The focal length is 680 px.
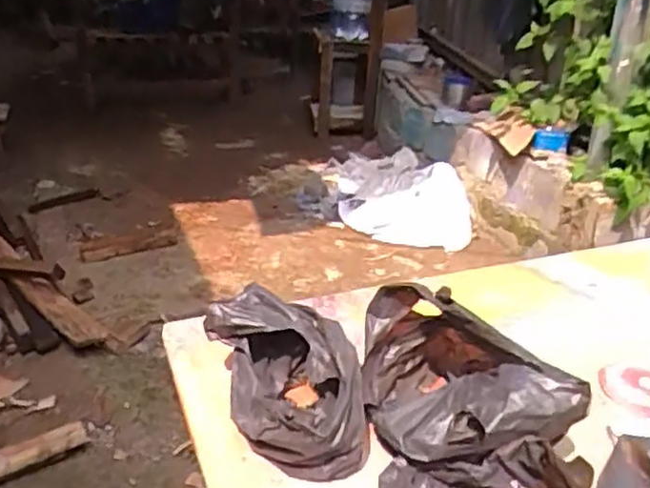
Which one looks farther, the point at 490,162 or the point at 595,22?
the point at 490,162

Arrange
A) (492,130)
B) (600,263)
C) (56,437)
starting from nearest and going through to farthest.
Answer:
(600,263) → (56,437) → (492,130)

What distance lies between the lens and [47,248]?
256.0cm

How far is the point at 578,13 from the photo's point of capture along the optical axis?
245.6 cm

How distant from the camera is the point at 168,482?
1518 millimetres

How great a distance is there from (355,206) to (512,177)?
63.4 cm

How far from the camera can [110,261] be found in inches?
96.79

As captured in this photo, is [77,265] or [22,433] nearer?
[22,433]

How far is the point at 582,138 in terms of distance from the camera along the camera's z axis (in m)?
2.50

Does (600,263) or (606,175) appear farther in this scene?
(606,175)

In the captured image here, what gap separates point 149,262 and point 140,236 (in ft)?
0.70

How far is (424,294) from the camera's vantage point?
2.146 feet

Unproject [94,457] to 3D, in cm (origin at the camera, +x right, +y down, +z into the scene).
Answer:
(-54.3, 50.3, 160.1)

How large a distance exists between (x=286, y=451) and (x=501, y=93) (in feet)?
7.61

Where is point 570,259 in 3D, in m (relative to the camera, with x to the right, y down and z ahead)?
(0.361, 0.023, 0.992)

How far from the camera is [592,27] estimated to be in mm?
2507

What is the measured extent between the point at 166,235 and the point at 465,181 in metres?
1.25

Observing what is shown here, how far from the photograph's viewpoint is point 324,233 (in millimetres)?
2597

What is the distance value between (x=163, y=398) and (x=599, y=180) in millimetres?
1579

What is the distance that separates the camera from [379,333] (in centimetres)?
68.5

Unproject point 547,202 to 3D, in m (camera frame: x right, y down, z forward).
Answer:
(0.828, -0.154, 2.505)

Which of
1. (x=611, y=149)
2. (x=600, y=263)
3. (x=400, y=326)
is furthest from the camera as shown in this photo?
(x=611, y=149)

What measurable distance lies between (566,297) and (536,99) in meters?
1.89
